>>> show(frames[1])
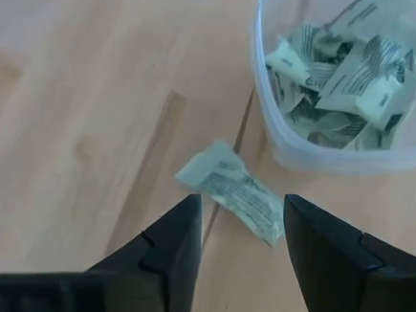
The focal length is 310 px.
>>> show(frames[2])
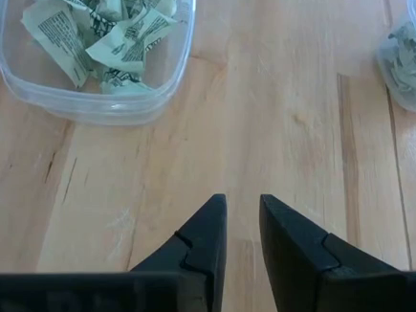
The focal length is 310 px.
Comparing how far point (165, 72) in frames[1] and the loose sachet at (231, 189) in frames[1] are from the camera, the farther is point (165, 72) in frames[1].
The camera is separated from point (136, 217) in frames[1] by 0.156 metres.
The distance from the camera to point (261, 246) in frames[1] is 0.149 metres.
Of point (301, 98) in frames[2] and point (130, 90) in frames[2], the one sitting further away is point (301, 98) in frames[2].
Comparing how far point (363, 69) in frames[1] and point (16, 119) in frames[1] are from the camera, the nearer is point (363, 69) in frames[1].
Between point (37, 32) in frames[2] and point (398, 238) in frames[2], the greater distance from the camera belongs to point (398, 238) in frames[2].
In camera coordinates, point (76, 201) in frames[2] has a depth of 0.176 metres.
